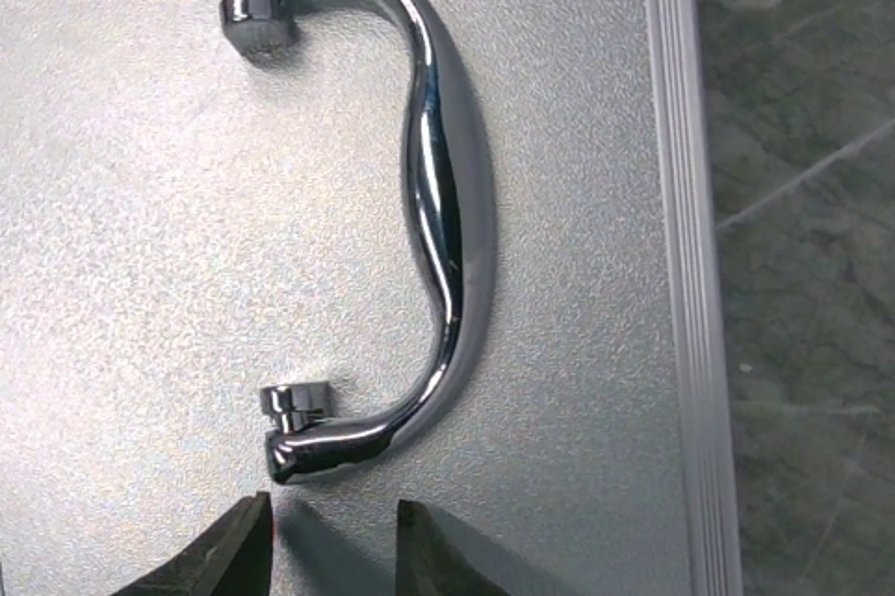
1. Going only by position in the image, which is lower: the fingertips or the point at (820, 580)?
the point at (820, 580)
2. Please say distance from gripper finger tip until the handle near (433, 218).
5.7 cm
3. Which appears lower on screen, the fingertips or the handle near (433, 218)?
the fingertips
